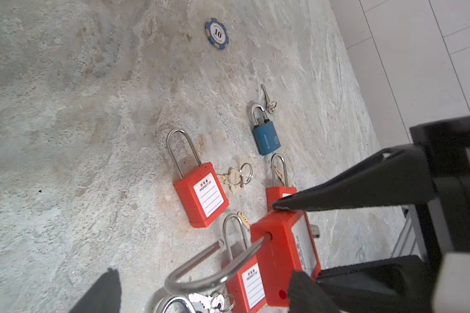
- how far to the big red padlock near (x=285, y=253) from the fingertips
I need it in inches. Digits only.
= 2.5
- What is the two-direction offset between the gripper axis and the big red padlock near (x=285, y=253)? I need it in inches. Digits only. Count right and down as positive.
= 1.6, 1.2
